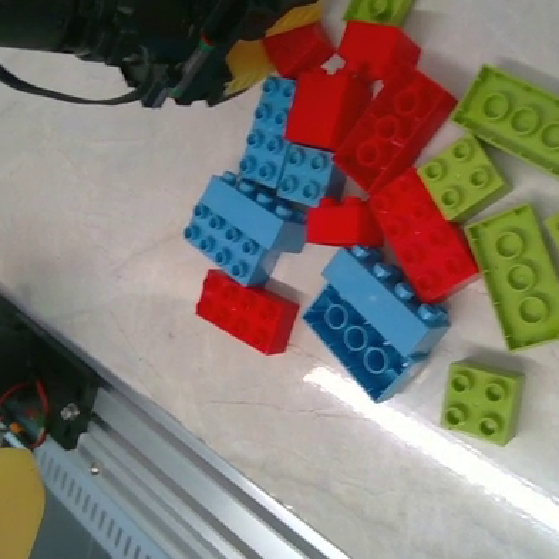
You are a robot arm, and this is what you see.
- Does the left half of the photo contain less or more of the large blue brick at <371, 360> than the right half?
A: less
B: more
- A
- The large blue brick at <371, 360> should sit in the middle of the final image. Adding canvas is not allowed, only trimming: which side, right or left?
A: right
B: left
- B
